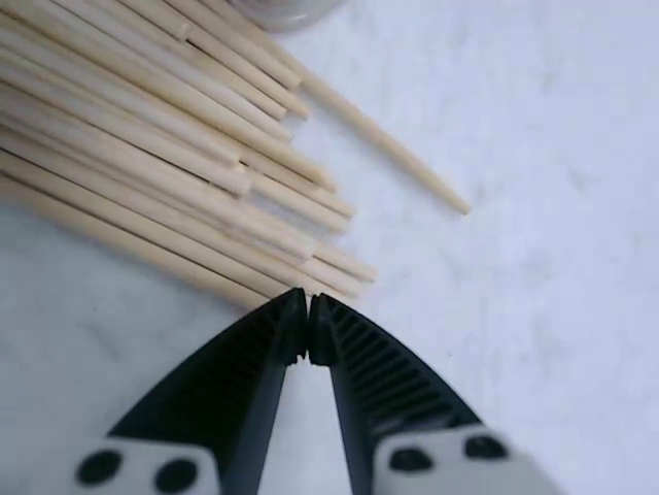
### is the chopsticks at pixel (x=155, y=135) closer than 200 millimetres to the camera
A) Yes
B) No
A

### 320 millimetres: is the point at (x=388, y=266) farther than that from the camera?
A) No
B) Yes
A

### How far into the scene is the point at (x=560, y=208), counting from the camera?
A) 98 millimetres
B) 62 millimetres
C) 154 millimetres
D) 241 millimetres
C

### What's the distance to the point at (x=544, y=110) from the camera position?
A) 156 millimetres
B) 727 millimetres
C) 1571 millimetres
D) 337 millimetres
A

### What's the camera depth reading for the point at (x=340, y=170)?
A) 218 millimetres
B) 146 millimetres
B

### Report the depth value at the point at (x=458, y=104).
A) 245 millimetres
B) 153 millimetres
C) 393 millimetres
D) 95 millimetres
B

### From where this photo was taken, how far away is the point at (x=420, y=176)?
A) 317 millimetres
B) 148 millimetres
B

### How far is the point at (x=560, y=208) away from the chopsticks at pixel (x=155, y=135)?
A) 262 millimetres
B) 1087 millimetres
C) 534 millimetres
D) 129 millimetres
D

